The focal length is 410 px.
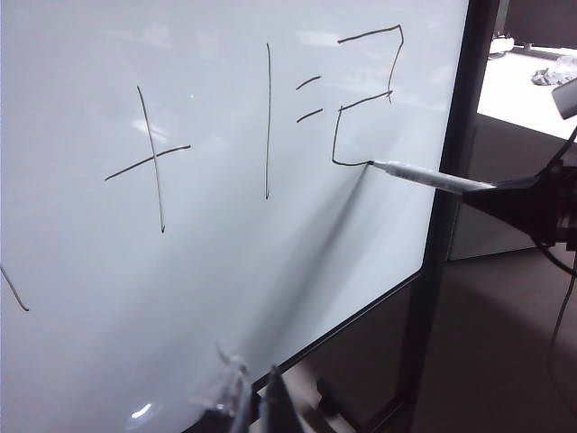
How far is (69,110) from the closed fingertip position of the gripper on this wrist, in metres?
0.211

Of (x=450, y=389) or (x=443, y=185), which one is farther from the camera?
(x=450, y=389)

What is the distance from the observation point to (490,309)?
1.393 meters

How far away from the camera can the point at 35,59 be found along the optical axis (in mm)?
216

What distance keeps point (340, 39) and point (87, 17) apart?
7.76 inches

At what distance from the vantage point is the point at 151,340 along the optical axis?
0.343 m

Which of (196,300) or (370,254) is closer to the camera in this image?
(196,300)

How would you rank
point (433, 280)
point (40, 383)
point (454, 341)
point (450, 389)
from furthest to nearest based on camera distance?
point (454, 341), point (450, 389), point (433, 280), point (40, 383)

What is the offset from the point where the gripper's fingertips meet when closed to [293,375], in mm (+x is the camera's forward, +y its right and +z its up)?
(1167, 1, -449)

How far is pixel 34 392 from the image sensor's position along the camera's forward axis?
11.58 inches

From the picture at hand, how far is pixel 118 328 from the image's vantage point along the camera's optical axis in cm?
31.8

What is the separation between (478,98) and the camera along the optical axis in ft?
1.608

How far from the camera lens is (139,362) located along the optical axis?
0.344m

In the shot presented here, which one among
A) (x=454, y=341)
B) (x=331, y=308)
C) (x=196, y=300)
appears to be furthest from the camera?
(x=454, y=341)

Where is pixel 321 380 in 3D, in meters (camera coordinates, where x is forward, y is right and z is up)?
(1.166, 0.071, -0.462)

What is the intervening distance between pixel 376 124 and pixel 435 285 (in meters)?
0.341

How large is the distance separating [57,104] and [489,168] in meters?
1.390

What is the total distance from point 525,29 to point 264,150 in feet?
4.836

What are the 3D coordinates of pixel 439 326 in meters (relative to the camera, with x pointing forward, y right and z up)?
(1.350, 0.471, -0.357)

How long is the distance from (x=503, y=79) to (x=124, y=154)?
1.203 m

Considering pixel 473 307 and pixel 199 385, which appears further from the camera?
pixel 473 307

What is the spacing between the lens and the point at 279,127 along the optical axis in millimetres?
340

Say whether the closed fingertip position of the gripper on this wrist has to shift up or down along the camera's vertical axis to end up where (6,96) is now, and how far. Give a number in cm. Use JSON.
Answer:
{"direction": "up", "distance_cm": 10.2}

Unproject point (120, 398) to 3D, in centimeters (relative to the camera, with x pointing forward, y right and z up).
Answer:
(34.7, -14.8, -15.2)

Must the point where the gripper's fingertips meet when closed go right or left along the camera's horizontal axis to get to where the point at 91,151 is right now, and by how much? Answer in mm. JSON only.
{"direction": "left", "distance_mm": 117}

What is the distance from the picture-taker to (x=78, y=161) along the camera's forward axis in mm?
251

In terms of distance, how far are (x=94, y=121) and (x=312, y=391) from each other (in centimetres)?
113.5
